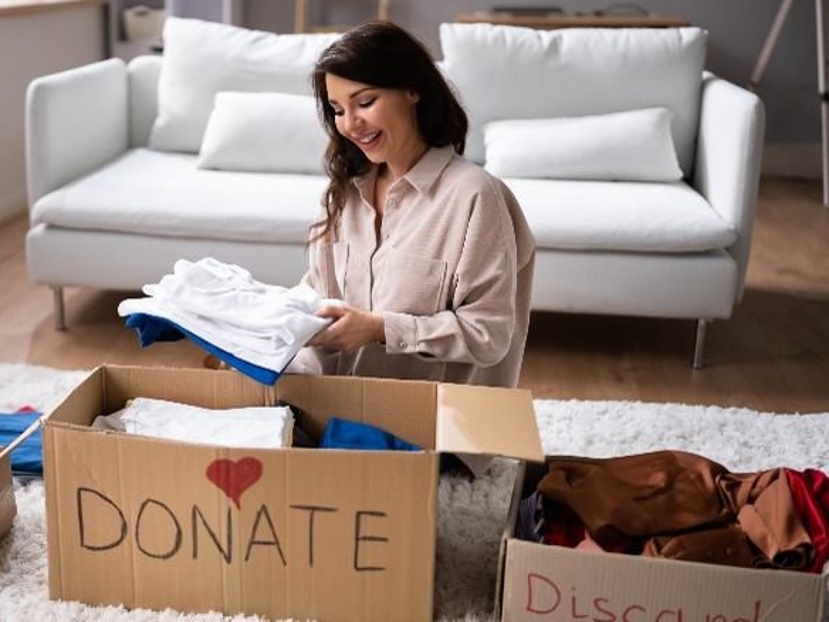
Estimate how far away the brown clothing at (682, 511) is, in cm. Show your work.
Edge pixels: (536, 489), (828, 522)
Physical size ≈ 42.2 cm
Size in pixels = √((828 - 536)² + (522 - 489)²) = 294 px
Focal length ≈ 1130 px
Depth = focal length · physical size / size in pixels = 1130 · 42.2 / 294 = 162.2 cm
